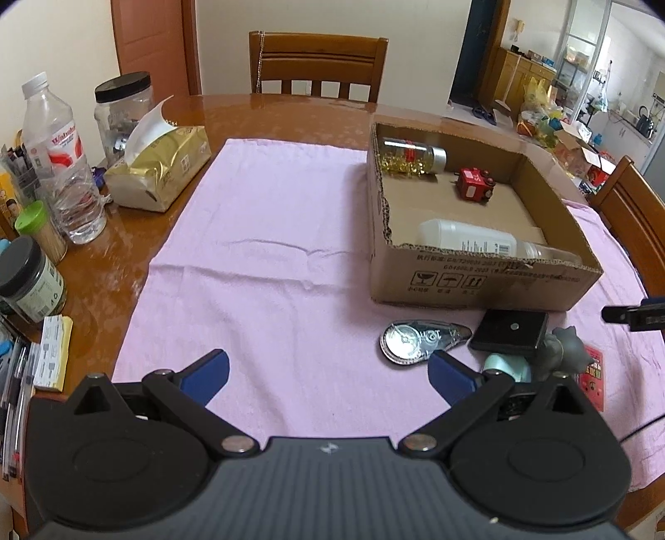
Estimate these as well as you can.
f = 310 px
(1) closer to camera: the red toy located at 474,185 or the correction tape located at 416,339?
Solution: correction tape
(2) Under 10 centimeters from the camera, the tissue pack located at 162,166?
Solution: no
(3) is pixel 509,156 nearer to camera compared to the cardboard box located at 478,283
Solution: no
